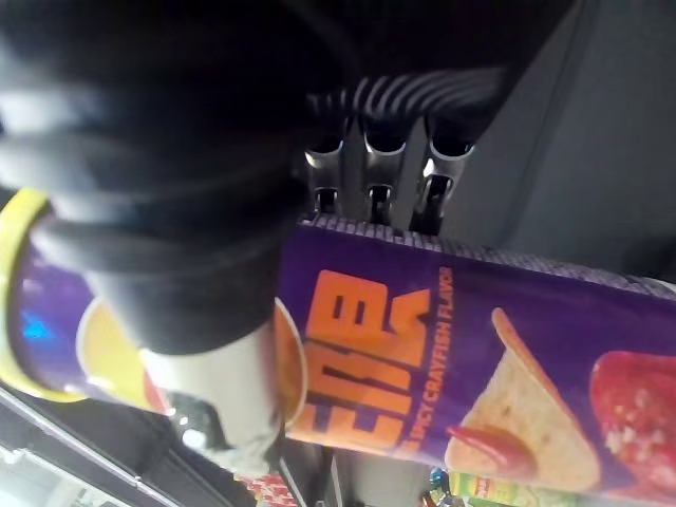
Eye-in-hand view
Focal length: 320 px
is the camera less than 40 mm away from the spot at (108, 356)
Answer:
No
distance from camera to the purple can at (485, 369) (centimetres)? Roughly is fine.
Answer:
9 cm
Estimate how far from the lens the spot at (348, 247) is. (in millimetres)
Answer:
100 mm
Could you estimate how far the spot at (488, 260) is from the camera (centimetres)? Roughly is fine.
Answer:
10 cm
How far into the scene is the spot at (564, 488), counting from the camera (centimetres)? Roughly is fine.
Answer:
10 cm
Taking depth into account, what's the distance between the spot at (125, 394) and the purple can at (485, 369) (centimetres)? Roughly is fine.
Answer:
11 cm
